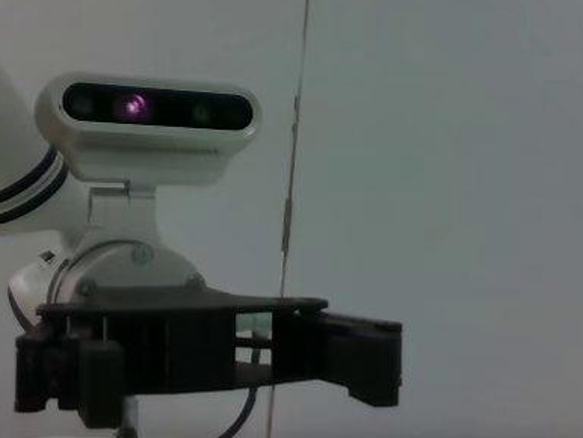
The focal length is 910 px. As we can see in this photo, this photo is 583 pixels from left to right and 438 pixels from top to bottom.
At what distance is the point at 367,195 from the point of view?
743 mm

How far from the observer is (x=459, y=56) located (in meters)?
0.728

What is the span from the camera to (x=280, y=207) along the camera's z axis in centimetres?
73.9

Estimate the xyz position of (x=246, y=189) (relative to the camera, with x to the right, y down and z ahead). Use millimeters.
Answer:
(-36, -24, 735)

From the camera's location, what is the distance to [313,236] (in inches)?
29.34

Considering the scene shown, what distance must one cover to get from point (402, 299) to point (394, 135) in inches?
5.43

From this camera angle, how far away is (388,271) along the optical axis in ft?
2.476

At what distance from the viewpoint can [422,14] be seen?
0.721m

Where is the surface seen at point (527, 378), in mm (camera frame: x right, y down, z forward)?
(202, 136, 778)

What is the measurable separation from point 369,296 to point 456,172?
0.412 feet

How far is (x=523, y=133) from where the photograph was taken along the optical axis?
743 millimetres

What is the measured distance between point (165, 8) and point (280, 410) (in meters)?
0.339

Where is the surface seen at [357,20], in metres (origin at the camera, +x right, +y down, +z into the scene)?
(0.052, -0.157, 0.718)

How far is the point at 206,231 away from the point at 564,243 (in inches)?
11.75

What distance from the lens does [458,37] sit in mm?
726

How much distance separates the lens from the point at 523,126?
0.742 m

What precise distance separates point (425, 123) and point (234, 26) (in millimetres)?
170

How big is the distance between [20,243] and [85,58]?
0.504 feet
